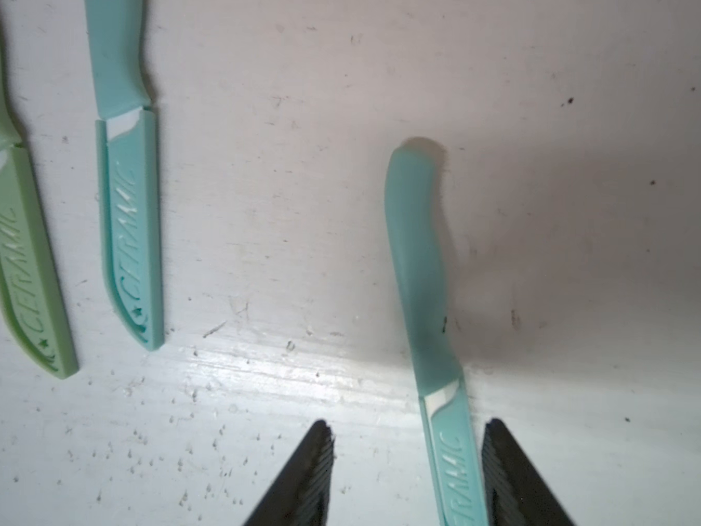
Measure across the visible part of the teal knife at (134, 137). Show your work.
Real size: about 2.2 cm
Edges: (97, 141), (156, 136)
Apparent size = sqrt((156 - 97)^2 + (141 - 136)^2) = 59 px
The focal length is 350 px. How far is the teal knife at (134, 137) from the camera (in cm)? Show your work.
Depth = focal length * real size / apparent size = 350 * 2.2 / 59 = 13.1 cm
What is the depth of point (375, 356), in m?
0.142
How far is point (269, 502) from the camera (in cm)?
6.7
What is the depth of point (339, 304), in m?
0.140
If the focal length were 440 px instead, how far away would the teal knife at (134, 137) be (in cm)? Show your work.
Depth = focal length * real size / apparent size = 440 * 2.2 / 59 = 16.4 cm
